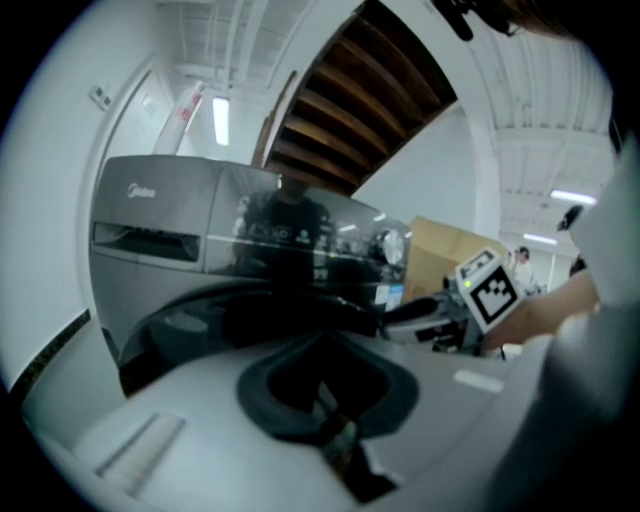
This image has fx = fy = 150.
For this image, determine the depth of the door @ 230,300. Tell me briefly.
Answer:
The door @ 230,300 has a depth from the camera of 15.2 centimeters.
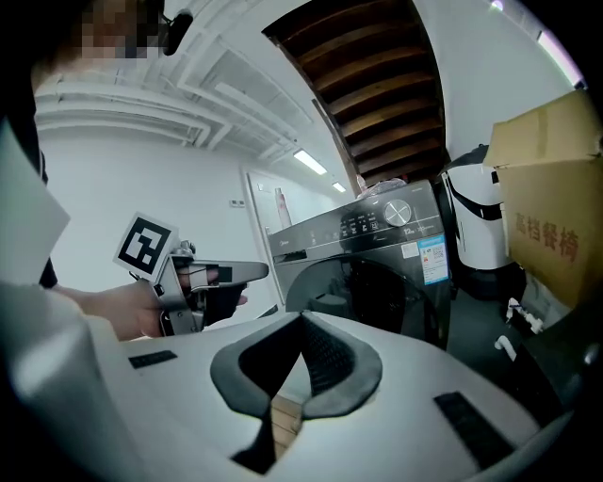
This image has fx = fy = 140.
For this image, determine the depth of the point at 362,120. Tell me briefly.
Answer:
The point at 362,120 has a depth from the camera of 113.3 centimeters.
